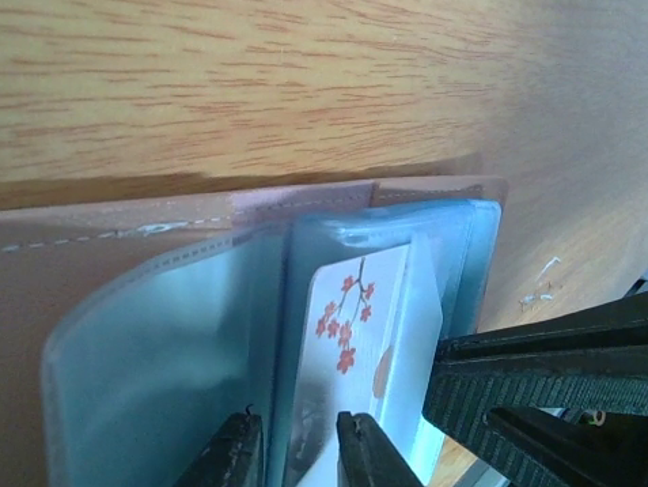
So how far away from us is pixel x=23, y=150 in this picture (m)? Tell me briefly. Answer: Looks like 0.062 m.
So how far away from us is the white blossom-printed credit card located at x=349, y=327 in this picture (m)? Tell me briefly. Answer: Looks like 0.099 m.
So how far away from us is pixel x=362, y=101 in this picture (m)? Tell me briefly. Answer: Looks like 0.111 m.
